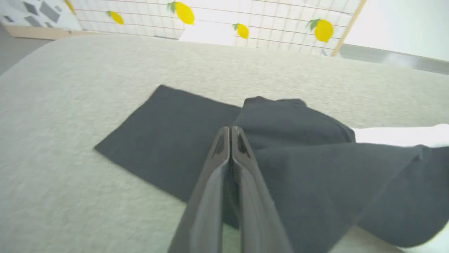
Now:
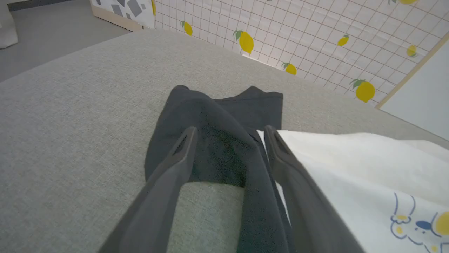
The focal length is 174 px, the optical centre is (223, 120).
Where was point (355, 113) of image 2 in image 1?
[297, 74]
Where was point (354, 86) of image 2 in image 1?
[311, 28]
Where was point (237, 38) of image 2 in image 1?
[173, 12]
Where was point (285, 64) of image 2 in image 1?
[234, 26]
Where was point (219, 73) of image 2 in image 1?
[126, 79]
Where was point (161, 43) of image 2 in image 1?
[55, 61]
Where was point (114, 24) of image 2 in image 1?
[39, 38]
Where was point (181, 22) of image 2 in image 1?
[107, 13]
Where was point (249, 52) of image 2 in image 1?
[192, 23]
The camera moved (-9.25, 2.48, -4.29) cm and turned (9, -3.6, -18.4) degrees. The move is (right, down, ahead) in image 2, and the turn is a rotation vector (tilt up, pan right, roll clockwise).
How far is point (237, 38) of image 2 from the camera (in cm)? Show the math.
Match in image 1: (173, 12)
Lens distortion: small
With the camera's turn undone = (173, 12) rotated by (-9, 3.6, 18.4) degrees = (217, 40)
Disparity in x = 217 - 237 = -20 px
Pixels from centre = 217 - 223 = -6 px
Depth = (focal length * move right - pixels from centre * move ahead) / disparity = (174 * (-9.25) - (-6) * (-4.29)) / (-20) = (-1609.5 - 25.74) / (-20) = -1635.24 / (-20) = 81.8 cm
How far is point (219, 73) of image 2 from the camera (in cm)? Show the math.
Match in image 1: (126, 79)
Lens distortion: small
With the camera's turn undone = (126, 79) rotated by (-9, 3.6, 18.4) degrees = (155, 83)
Disparity in x = 155 - 219 = -64 px
Pixels from centre = 155 - 223 = -68 px
Depth = (focal length * move right - pixels from centre * move ahead) / disparity = (174 * (-9.25) - (-68) * (-4.29)) / (-64) = (-1609.5 - 291.72) / (-64) = -1901.22 / (-64) = 29.7 cm
